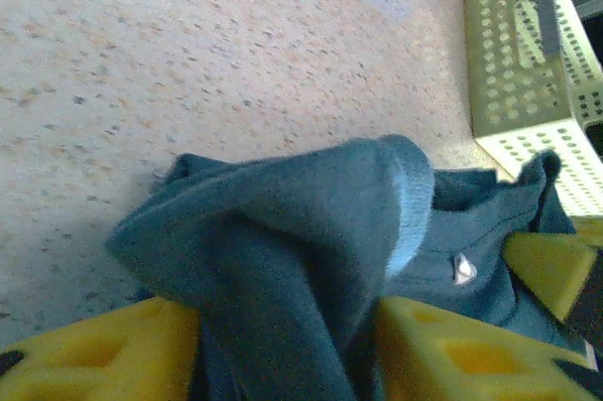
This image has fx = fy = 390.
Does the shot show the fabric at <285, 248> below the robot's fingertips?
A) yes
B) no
B
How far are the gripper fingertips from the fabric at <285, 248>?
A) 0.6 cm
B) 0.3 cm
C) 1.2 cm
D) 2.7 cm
D
